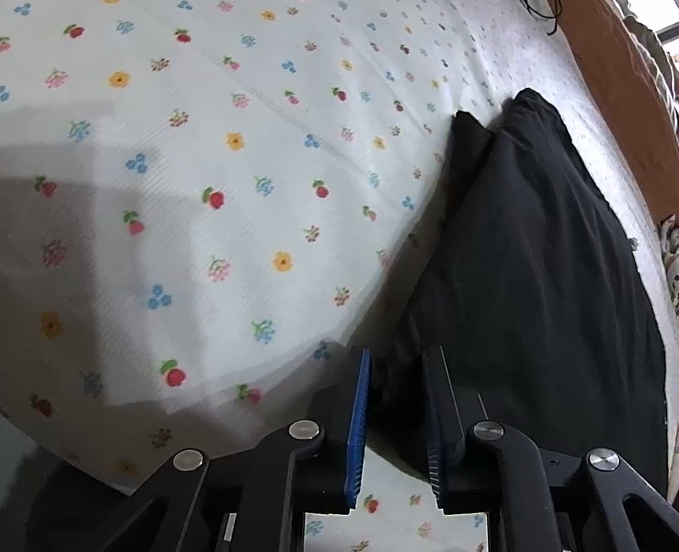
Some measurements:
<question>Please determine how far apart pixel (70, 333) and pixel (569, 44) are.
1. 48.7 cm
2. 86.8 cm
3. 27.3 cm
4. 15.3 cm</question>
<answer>2.</answer>
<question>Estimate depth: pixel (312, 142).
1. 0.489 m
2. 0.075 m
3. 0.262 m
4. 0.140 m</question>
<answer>4.</answer>
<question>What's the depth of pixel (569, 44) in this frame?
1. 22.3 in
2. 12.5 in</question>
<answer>1.</answer>
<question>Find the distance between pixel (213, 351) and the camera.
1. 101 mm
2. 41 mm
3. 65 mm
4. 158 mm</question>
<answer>1.</answer>
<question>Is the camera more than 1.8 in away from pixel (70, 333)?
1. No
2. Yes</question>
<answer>2.</answer>
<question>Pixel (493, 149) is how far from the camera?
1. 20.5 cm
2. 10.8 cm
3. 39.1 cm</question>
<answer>1.</answer>
